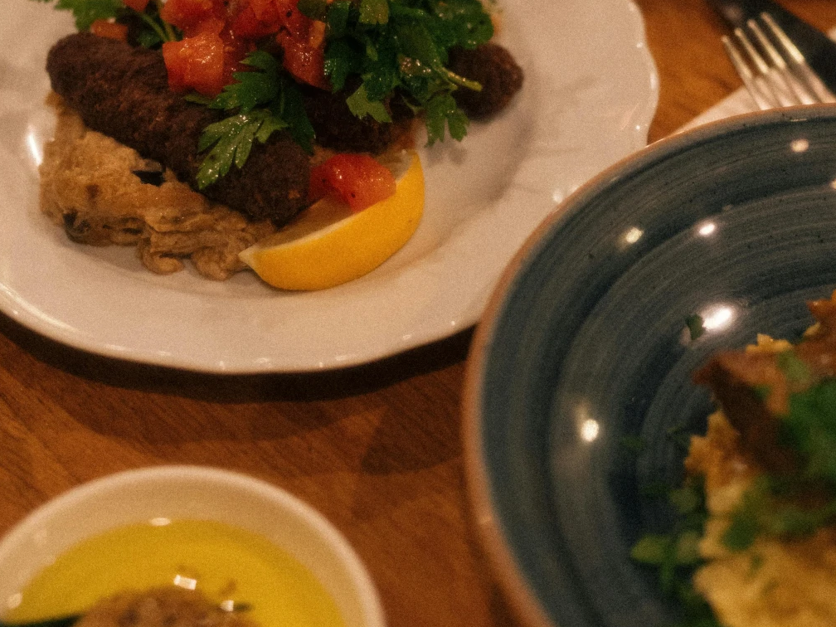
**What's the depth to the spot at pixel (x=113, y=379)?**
approximately 62.0 centimeters

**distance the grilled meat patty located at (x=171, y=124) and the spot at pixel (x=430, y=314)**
approximately 9.3 centimeters

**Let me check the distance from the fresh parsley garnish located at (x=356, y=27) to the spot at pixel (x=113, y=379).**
approximately 12.0 centimeters

